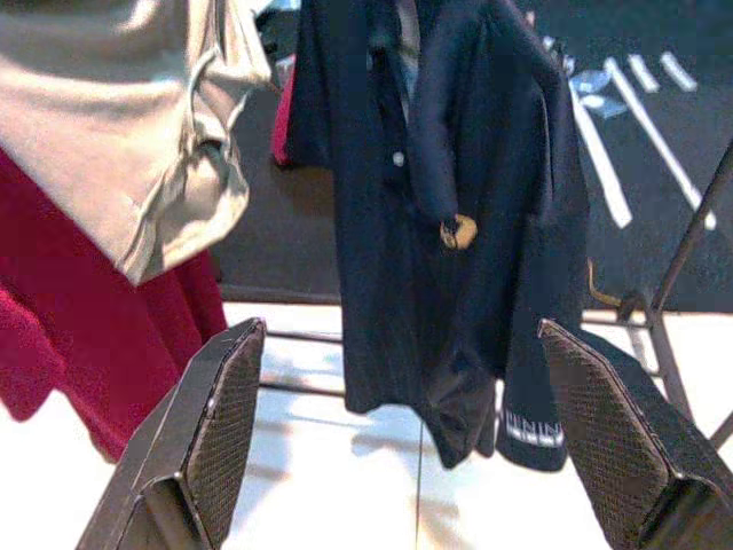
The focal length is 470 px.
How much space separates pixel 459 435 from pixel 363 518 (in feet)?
0.94

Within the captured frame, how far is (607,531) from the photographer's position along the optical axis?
8.5 centimetres

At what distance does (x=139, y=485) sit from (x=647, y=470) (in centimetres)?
7.7

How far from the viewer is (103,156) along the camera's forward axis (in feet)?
1.08

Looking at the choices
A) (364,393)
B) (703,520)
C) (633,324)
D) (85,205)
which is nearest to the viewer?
(703,520)

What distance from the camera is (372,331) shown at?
0.58 m

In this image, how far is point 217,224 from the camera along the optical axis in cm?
40.4

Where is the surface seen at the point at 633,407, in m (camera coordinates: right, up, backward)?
(0.046, -0.024, -0.078)

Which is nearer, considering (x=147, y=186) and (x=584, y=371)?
(x=584, y=371)

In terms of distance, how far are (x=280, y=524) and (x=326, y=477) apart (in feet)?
0.36

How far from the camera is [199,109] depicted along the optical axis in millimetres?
385

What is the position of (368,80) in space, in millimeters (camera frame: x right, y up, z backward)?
(4, 155, -388)

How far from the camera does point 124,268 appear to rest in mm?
339

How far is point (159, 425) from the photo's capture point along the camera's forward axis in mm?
75

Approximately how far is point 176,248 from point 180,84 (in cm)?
13.2

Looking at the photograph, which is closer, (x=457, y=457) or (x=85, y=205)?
(x=85, y=205)

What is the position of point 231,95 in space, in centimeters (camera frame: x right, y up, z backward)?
(-11.8, 15.2, -41.3)

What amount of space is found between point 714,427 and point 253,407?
98.1 cm

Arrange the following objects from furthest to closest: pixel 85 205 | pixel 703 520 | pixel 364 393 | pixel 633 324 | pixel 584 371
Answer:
pixel 633 324
pixel 364 393
pixel 85 205
pixel 584 371
pixel 703 520

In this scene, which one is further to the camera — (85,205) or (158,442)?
(85,205)

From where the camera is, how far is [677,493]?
68mm

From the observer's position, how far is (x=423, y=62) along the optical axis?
0.33m

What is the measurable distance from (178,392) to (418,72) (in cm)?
32.1
